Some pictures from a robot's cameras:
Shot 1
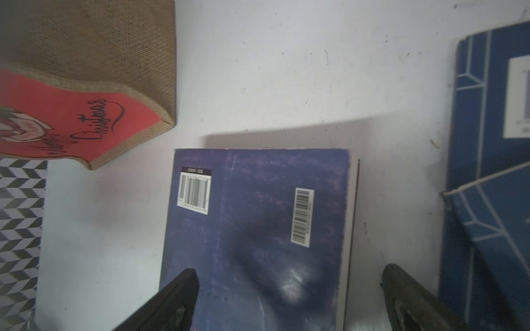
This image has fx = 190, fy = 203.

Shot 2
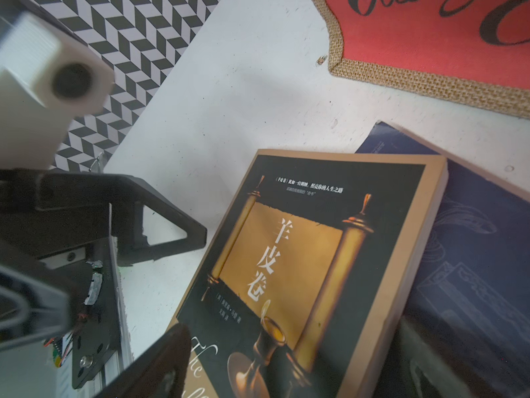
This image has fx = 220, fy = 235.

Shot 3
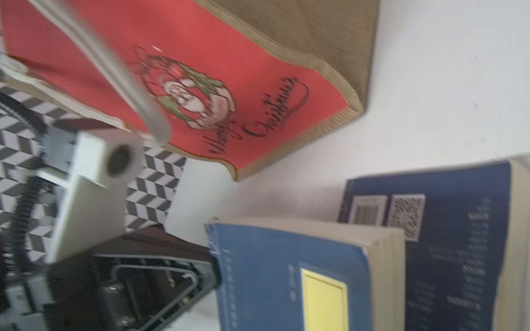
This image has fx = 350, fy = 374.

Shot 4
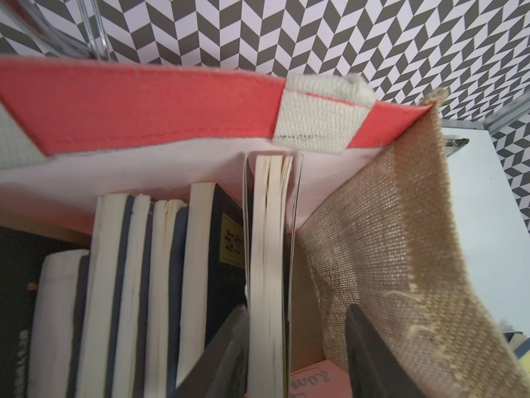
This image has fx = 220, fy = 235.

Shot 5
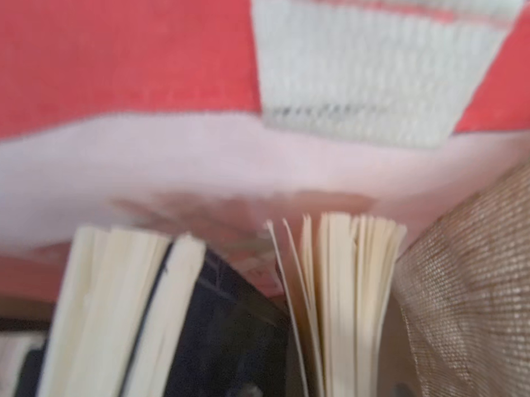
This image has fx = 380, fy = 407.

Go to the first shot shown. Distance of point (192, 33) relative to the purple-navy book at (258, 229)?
0.212 metres
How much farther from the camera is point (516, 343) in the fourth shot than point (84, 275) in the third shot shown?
0.115 metres
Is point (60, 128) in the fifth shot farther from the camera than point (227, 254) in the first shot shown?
no
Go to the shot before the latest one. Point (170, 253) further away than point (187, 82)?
yes
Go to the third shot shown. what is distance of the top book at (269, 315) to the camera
0.158 metres
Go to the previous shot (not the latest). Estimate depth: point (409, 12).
0.299 metres
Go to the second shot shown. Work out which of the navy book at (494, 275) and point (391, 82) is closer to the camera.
the navy book at (494, 275)
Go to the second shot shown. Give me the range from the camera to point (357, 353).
0.076 metres
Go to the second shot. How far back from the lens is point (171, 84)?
0.449 metres
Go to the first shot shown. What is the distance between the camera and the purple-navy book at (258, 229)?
0.097 metres
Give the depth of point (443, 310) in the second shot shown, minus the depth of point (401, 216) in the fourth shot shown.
-0.022 metres
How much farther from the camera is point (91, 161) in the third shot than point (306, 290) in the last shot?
0.108 metres
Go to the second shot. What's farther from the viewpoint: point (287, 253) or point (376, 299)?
point (287, 253)
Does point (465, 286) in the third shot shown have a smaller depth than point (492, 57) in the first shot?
no
